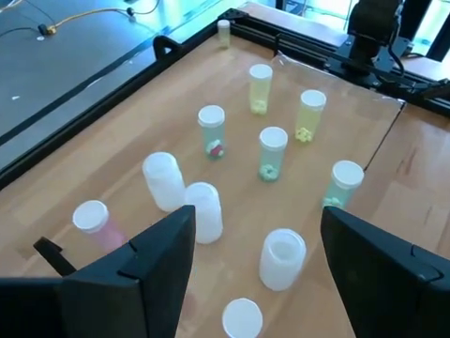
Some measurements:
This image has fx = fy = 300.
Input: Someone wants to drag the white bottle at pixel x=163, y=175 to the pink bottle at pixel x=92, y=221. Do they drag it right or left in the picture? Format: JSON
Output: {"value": "left"}
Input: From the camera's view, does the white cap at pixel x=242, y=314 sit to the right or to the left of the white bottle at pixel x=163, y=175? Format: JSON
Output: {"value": "right"}
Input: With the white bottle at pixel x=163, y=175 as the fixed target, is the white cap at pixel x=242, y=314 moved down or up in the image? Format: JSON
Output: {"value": "up"}
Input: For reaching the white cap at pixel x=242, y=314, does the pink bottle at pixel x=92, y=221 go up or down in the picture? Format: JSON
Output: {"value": "down"}
